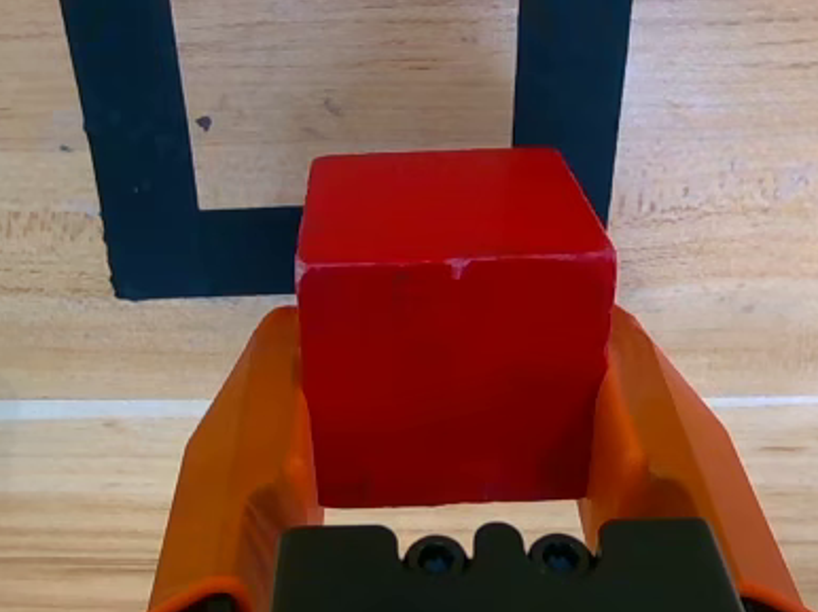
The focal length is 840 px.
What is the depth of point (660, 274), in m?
0.17
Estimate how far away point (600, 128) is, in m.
0.16
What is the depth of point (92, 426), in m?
0.19
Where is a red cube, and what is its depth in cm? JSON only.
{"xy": [456, 270], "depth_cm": 10.6}
